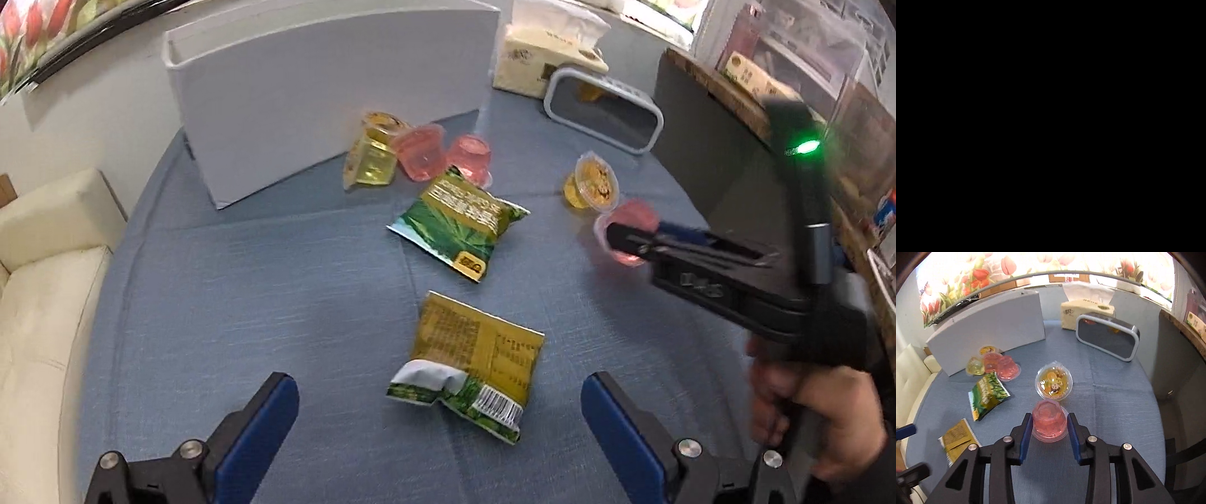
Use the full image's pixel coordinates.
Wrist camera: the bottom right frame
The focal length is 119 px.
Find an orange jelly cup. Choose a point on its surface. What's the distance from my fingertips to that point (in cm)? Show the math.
Where the fingertips would meet: at (1050, 418), depth ≈ 12.9 cm
Orange jelly cup: at (1054, 383), depth ≈ 14.3 cm
Forward = object depth - fingertip depth = 14.3 - 12.9 = 1.4 cm
Right of the fingertips ≈ 0.5 cm
Down from the fingertips ≈ -3.9 cm
Total distance = √(forward² + right² + down²) = √(1.4² + 0.5² + (-3.9)²) = 4.2 cm
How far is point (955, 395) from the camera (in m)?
0.195
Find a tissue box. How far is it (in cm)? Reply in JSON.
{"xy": [1087, 309], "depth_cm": 22.8}
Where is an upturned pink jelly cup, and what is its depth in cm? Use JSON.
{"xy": [1049, 419], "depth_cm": 10.8}
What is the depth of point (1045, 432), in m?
0.121
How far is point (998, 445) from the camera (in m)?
0.069
